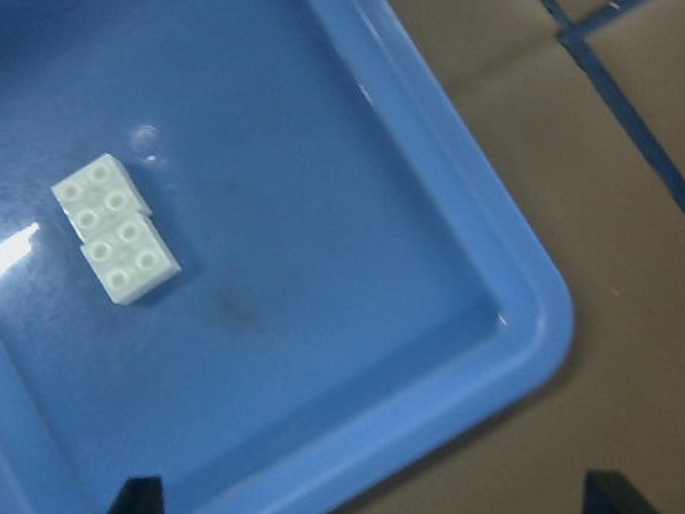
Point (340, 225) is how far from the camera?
328 mm

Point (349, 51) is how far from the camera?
334 mm

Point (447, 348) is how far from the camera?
320 mm

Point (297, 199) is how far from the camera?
330 mm

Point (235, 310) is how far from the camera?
325 mm

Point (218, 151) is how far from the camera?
334 mm

